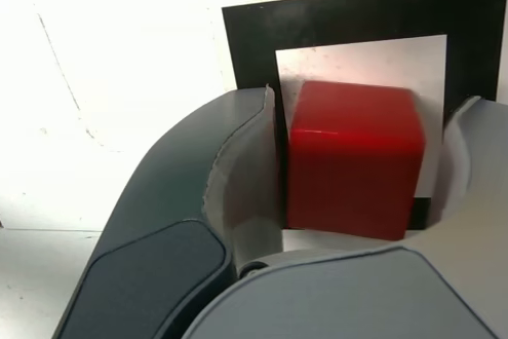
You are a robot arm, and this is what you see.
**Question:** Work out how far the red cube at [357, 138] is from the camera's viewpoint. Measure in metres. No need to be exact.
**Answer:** Around 0.12 metres.

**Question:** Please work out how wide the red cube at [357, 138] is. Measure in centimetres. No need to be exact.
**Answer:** Around 4 centimetres.

